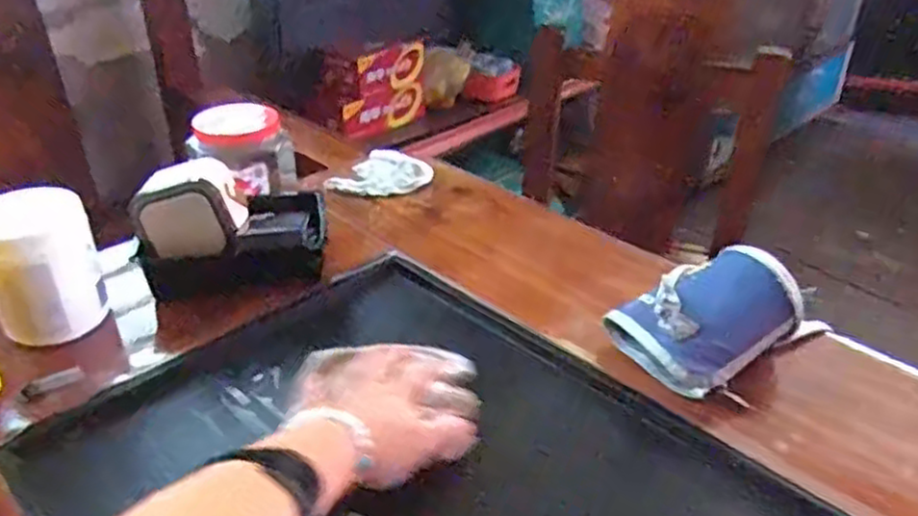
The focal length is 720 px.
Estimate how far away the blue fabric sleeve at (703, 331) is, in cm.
60.5
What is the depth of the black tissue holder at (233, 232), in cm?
72.1
